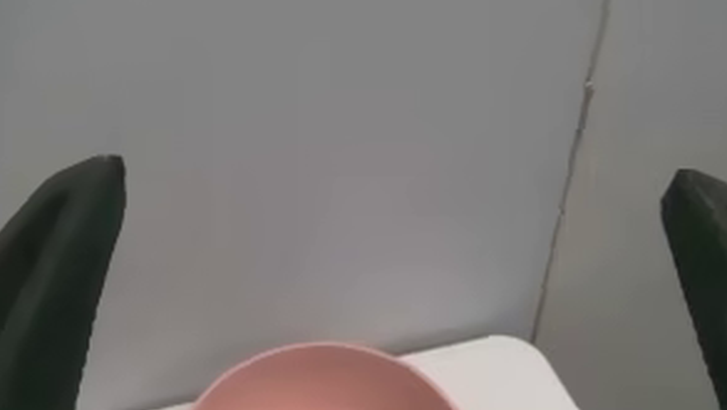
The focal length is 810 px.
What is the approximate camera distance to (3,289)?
9.4 centimetres

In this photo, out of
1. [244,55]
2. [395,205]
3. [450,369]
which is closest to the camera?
[244,55]

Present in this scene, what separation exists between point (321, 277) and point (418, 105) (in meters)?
0.122

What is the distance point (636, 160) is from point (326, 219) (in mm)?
210

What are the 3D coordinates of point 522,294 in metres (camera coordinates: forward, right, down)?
(0.565, 0.110, 0.062)

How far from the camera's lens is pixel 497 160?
1.589 feet

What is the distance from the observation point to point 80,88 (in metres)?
0.370

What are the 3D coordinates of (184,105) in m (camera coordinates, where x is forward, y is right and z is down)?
(0.393, -0.088, -0.049)

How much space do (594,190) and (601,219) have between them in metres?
0.031

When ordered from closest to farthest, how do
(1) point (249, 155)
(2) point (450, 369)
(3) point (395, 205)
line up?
(1) point (249, 155) < (3) point (395, 205) < (2) point (450, 369)

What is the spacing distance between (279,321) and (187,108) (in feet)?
0.531

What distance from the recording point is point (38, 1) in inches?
13.50

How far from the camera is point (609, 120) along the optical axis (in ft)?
1.635

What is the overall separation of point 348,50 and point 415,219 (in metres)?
0.125

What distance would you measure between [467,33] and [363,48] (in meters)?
0.058

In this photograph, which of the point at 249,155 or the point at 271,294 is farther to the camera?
the point at 271,294

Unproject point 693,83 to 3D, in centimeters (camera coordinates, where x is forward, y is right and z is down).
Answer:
(50.4, 20.1, -7.4)

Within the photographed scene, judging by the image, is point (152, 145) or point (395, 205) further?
point (395, 205)

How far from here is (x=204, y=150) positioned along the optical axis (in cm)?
41.1

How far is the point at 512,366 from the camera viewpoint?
54.5 centimetres

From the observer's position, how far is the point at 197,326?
477mm

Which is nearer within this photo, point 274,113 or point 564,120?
point 274,113

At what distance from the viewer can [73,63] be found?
0.362m
